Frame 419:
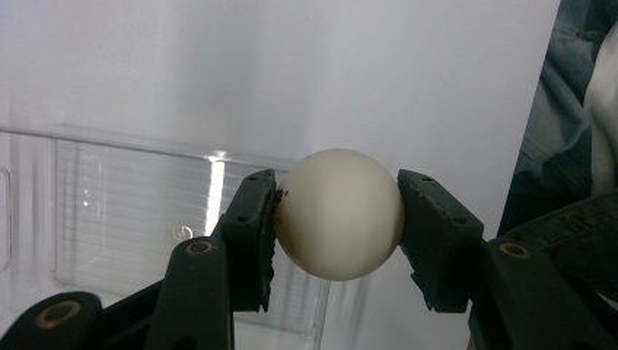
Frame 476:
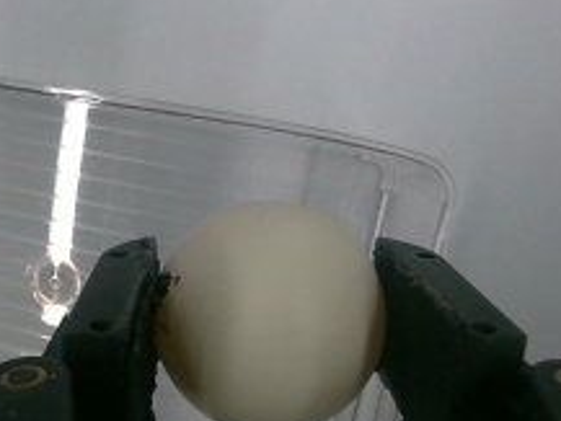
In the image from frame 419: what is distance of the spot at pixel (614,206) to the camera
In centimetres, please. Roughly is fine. 26
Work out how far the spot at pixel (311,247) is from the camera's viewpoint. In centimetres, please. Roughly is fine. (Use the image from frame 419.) 8
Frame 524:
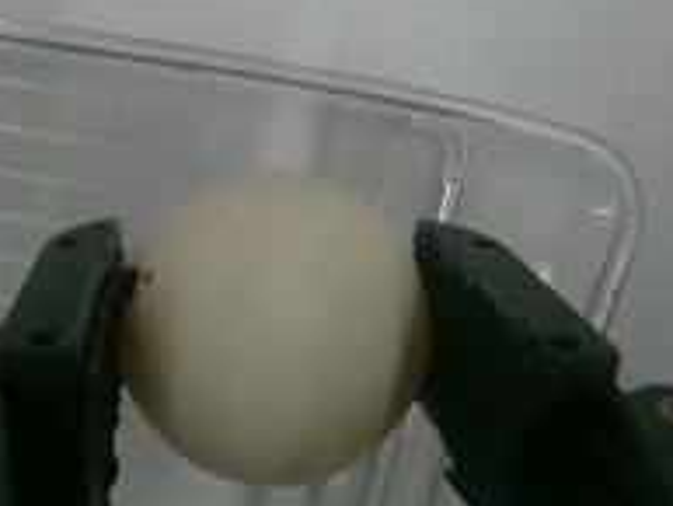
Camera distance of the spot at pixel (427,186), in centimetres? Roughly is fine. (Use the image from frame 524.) 18
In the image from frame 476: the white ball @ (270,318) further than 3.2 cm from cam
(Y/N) Y.
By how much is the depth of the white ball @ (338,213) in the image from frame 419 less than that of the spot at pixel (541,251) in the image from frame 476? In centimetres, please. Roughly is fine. 16
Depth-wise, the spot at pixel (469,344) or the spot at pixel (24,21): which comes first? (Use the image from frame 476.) spot at pixel (469,344)
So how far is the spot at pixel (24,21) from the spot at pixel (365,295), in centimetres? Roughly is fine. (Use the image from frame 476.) 20
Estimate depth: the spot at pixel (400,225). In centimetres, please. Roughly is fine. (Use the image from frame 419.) 8
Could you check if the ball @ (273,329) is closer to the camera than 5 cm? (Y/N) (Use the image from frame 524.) N.
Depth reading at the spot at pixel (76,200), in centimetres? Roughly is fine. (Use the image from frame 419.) 29
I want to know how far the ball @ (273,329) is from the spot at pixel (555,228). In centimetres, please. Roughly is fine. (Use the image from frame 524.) 13
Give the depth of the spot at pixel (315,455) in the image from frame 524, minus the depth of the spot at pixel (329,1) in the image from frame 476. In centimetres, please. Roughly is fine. -14
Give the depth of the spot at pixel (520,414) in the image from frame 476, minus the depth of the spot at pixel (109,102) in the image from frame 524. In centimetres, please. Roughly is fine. -10
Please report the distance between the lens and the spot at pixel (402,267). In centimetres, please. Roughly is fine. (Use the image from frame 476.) 9
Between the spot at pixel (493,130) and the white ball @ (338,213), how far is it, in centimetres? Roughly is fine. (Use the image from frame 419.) 21
